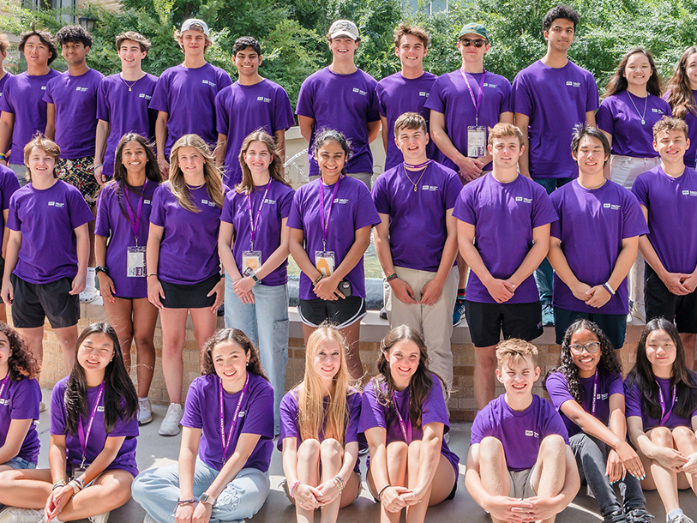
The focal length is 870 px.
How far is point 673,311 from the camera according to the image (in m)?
4.86

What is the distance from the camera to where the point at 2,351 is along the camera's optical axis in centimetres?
442

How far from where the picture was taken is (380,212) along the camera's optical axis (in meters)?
5.08

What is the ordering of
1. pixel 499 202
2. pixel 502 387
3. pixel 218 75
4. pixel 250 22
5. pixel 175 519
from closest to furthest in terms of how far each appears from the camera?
1. pixel 175 519
2. pixel 499 202
3. pixel 502 387
4. pixel 218 75
5. pixel 250 22

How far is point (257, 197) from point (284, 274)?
484 millimetres

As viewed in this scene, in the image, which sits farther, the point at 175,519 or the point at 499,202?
the point at 499,202

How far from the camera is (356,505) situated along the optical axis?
4165 mm

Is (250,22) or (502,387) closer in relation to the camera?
(502,387)

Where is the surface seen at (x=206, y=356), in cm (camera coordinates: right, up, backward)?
(-67, -45, -432)

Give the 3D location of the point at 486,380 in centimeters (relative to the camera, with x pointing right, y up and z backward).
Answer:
(78, -67, -484)

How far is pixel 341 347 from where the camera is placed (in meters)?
4.14

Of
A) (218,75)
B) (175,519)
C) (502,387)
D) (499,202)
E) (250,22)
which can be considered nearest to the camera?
(175,519)

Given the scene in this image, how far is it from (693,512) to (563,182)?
2.48 m

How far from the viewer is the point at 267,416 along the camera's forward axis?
4163 mm

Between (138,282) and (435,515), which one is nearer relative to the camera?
(435,515)

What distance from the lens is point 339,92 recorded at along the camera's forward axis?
19.5 feet

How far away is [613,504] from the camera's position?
3.83m

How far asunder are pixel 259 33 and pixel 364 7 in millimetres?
3026

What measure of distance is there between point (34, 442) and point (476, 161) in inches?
114

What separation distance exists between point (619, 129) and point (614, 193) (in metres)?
1.07

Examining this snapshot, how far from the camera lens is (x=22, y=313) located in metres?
5.74

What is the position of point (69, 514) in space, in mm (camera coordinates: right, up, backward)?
(-1220, -1129, -4106)

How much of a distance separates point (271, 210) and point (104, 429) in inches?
60.8
